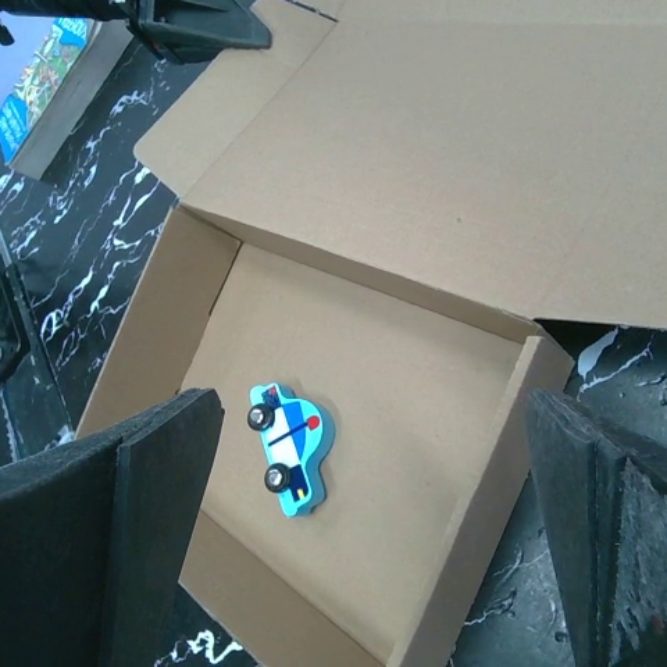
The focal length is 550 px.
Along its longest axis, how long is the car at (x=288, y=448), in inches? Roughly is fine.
3in

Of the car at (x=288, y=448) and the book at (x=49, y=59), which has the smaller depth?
The car

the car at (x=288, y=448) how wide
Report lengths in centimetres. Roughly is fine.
4cm

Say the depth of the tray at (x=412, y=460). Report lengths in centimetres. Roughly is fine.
29cm

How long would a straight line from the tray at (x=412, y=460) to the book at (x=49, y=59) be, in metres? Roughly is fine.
0.61m

